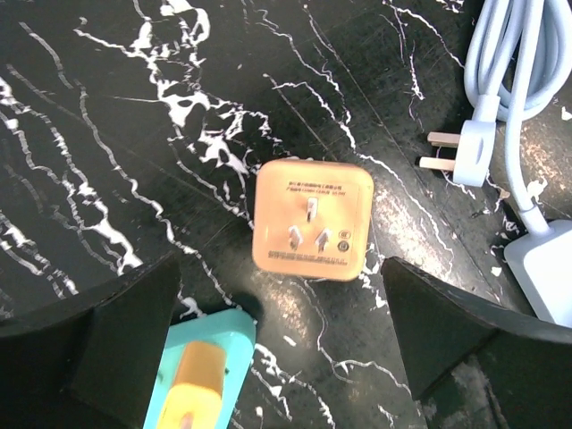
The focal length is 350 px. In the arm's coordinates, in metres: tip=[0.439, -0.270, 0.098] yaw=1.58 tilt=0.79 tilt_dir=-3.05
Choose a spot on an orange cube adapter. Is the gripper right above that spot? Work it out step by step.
Orange cube adapter: pixel (311, 221)
Going straight down, the gripper lands at: (287, 252)
Offset right in the image ≈ 0.012 m
Offset up in the image ≈ 0.016 m
Image right, in the arm's axes = (cos(yaw), sin(yaw)) = (cos(1.58), sin(1.58)) = (-0.009, 1.000)
Image up, in the arm's axes = (-sin(yaw), cos(yaw)) = (-1.000, -0.009)
Move = offset right × image right + offset up × image up = 0.012 × (-0.009, 1.000) + 0.016 × (-1.000, -0.009) = (-0.016, 0.012) m
New position = tip + move = (0.439, -0.270) + (-0.016, 0.012) = (0.423, -0.258) m
Distance to move = √((-0.016)² + 0.012²) = 0.02000 m
Lined up (within 0.02 m)? 0.02000 ≥ 0.02, so no
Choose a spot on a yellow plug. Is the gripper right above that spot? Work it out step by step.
Yellow plug: pixel (198, 375)
Going straight down, the gripper lands at: (287, 252)
Offset right in the image ≈ -0.044 m
Offset up in the image ≈ -0.064 m
Image right, in the arm's axes = (cos(yaw), sin(yaw)) = (cos(1.58), sin(1.58)) = (-0.009, 1.000)
Image up, in the arm's axes = (-sin(yaw), cos(yaw)) = (-1.000, -0.009)
Move = offset right × image right + offset up × image up = -0.044 × (-0.009, 1.000) + (-0.064) × (-1.000, -0.009) = (0.064, -0.043) m
New position = tip + move = (0.439, -0.270) + (0.064, -0.043) = (0.503, -0.313) m
Distance to move = √(0.064² + (-0.043)²) = 0.077 m
Lined up (within 0.02 m)? 0.077 ≥ 0.02, so no
